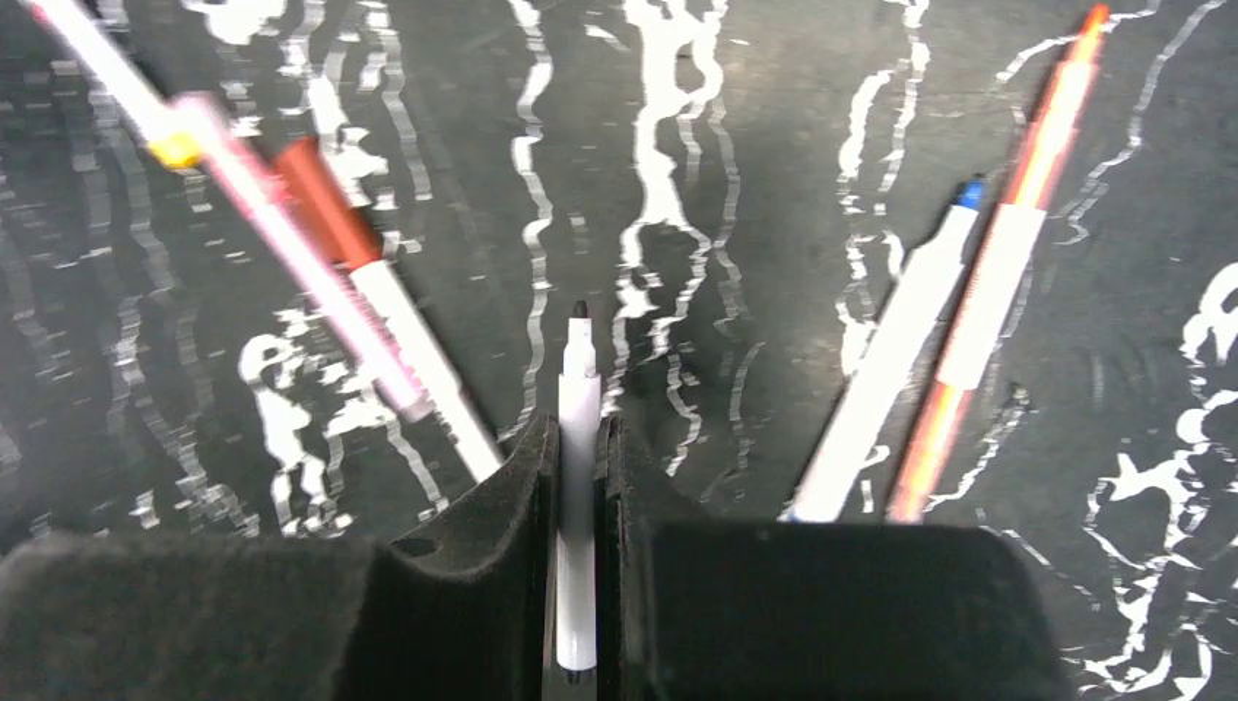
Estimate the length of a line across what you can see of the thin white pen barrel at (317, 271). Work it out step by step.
Physical size ≈ 12.3 cm
Endpoints: (183, 95), (425, 414)
Size in the image = √((425 − 183)² + (414 − 95)²) = 400 px
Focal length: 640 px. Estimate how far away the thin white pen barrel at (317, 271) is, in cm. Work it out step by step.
Distance from the camera = focal length × physical size ÷ size in the image = 640 × 12.3 ÷ 400 = 19.7 cm
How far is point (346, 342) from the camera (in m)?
0.213
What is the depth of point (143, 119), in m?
0.193
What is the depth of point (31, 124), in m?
0.210
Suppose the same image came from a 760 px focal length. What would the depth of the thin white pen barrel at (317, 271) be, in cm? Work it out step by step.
Distance from the camera = focal length × physical size ÷ size in the image = 760 × 12.3 ÷ 400 = 23.4 cm
